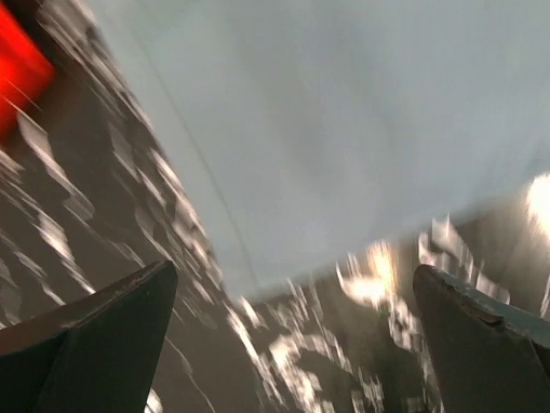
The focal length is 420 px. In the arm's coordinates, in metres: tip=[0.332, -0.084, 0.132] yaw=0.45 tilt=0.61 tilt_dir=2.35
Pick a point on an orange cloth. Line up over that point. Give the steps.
Orange cloth: pixel (1, 70)
Where the gripper would land: (340, 196)
Error right in the image ≈ -0.204 m
Error up in the image ≈ 0.073 m
Image right, in the arm's axes = (cos(yaw), sin(yaw)) = (cos(0.45), sin(0.45)) = (0.900, 0.435)
Image up, in the arm's axes = (-sin(yaw), cos(yaw)) = (-0.435, 0.900)
Move = error right × image right + error up × image up = -0.204 × (0.900, 0.435) + 0.073 × (-0.435, 0.900) = (-0.215, -0.023) m
New position = tip + move = (0.332, -0.084) + (-0.215, -0.023) = (0.117, -0.107) m
Length of the move = √((-0.215)² + (-0.023)²) = 0.216 m
Lined up to begin with (within 0.02 m)? 0.216 ≥ 0.02, so no
